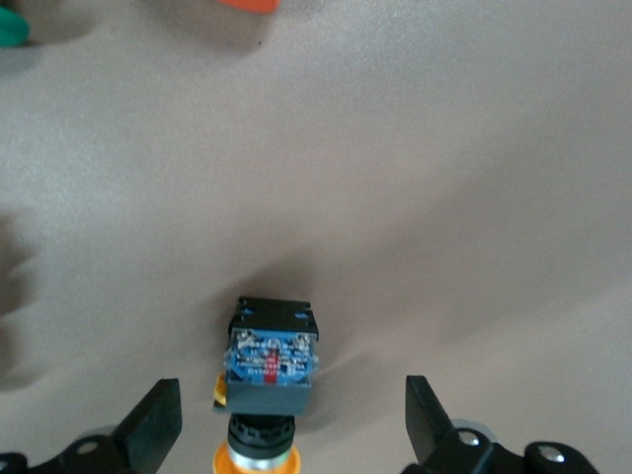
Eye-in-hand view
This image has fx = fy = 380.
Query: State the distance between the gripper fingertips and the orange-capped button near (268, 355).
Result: 0.9 inches
